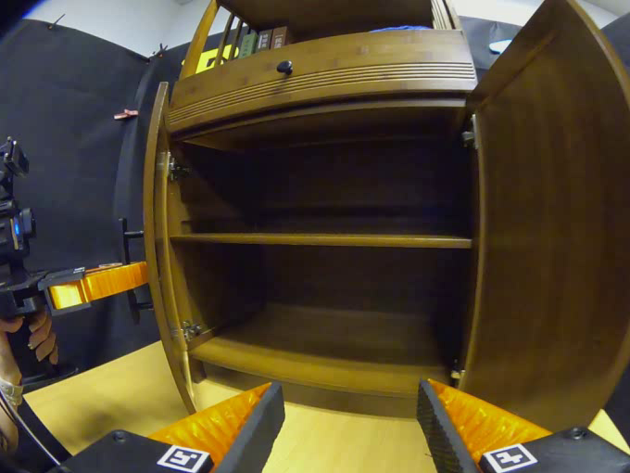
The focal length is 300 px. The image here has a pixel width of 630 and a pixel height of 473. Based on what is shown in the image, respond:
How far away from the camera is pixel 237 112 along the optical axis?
0.444m

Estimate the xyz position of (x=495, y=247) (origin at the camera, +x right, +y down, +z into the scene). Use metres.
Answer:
(0.184, 0.011, 0.265)

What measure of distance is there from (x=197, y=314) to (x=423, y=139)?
0.651 m

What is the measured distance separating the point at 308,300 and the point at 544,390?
27.31 inches

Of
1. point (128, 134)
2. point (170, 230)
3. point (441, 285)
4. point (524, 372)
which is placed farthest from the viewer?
point (128, 134)

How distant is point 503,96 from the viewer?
0.670 ft

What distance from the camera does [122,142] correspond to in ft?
3.249

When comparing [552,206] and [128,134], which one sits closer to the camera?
[552,206]

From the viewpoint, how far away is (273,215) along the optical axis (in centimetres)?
75.9

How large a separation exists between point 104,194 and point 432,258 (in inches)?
45.90

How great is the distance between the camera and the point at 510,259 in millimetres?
227

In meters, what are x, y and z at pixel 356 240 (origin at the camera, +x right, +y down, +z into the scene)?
(0.055, 0.006, 0.396)

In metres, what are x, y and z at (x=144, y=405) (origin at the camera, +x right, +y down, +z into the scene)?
(-0.404, 0.416, 0.483)

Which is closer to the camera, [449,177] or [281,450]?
[281,450]

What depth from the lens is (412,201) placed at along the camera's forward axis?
640 mm

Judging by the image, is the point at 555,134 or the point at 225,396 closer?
the point at 555,134

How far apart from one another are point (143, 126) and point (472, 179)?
1227 millimetres

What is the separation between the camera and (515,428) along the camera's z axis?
68 mm

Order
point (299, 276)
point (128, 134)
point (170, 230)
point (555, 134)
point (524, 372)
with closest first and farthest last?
point (555, 134) < point (524, 372) < point (170, 230) < point (299, 276) < point (128, 134)

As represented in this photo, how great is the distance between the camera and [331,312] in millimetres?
769

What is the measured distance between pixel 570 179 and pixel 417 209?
0.518 meters

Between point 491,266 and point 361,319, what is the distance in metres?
0.494

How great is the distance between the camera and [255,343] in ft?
1.976
